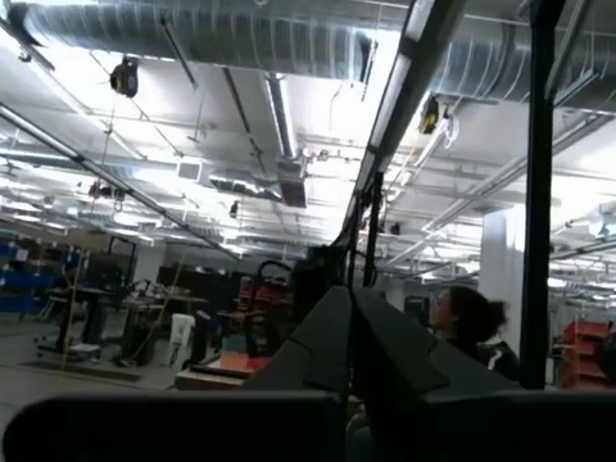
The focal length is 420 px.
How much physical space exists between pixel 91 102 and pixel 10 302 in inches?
132.42

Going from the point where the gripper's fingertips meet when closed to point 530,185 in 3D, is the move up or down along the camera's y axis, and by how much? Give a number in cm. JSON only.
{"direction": "up", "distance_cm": 10.9}

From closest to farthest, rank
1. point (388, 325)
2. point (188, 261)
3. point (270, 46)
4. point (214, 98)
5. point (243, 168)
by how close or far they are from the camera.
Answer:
point (388, 325)
point (270, 46)
point (214, 98)
point (243, 168)
point (188, 261)

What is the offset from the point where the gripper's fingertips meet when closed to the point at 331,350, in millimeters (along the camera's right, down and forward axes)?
(-8, 0, -40)

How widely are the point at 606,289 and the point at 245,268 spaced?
465.0 cm

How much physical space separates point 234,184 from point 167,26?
323.1cm

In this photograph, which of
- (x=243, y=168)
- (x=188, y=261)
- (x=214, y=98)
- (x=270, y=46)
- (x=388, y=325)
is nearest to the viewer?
(x=388, y=325)

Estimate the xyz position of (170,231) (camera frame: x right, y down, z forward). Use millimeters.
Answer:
(-1925, 10, 5832)

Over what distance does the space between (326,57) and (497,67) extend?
2.883 feet

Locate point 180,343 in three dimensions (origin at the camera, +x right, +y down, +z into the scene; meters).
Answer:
(-1.678, 1.477, 5.471)

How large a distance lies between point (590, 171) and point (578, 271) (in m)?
1.797

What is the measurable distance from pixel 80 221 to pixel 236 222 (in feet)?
7.001

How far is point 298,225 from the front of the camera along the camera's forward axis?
570.3cm

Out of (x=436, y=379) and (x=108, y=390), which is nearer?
(x=436, y=379)

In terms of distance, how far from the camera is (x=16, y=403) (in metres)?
3.555

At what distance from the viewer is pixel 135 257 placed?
5.719 m

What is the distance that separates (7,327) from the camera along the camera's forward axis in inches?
227.60

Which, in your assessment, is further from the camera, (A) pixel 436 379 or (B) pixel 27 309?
(B) pixel 27 309

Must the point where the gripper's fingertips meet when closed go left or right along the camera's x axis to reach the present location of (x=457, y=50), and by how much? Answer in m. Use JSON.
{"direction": "right", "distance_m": 0.735}

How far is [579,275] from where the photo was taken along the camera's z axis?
5.199 metres

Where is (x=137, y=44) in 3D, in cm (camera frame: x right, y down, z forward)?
(-95.8, -105.2, 235.0)

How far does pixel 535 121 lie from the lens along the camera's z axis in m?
0.806

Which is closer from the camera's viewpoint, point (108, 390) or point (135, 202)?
point (108, 390)

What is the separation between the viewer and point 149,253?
5772 millimetres

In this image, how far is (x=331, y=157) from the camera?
4131 millimetres

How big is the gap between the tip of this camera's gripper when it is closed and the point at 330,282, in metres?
0.444

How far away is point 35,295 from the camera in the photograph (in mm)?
5635
